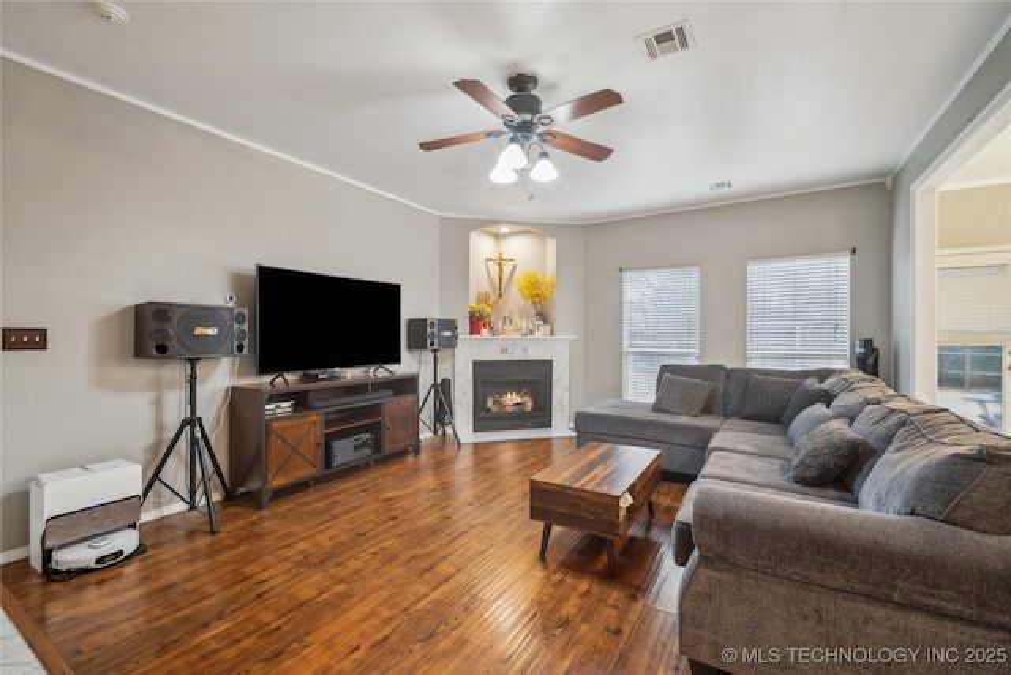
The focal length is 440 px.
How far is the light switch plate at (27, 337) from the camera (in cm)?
239.3
